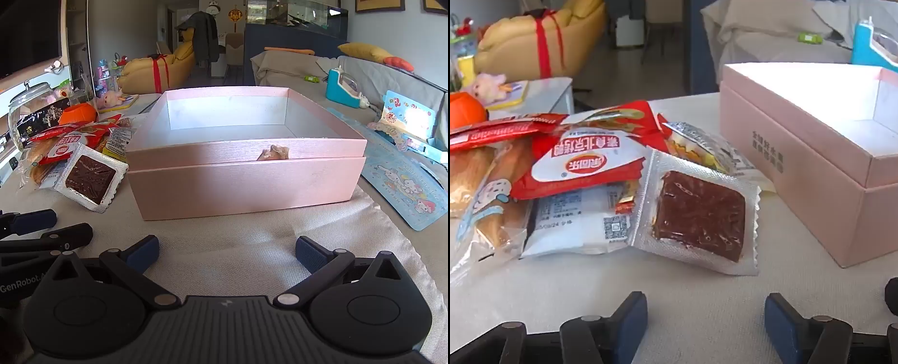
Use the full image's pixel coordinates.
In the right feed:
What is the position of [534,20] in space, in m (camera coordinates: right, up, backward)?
(-0.687, 0.791, -1.548)

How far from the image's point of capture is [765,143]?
25.0 centimetres

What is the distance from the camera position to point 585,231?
0.630 ft

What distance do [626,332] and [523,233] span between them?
0.372 feet

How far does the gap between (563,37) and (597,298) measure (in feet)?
5.764

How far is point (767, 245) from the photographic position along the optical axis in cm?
20.0

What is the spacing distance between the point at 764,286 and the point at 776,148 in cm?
10.0

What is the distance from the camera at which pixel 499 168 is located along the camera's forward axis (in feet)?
0.735

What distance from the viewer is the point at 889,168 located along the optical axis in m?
0.152

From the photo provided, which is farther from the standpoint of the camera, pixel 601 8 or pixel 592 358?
pixel 601 8

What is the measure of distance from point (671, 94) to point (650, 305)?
217.0cm

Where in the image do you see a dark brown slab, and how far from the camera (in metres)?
(700, 214), 0.188 metres

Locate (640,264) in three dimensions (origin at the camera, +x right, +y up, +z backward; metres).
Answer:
(-0.018, -0.044, -0.190)

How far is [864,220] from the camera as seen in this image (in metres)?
0.163

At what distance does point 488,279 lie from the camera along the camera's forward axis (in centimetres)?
18.1

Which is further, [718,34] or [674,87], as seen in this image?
[674,87]

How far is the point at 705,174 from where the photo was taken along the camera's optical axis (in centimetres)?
20.3

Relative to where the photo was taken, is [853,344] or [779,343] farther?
[779,343]
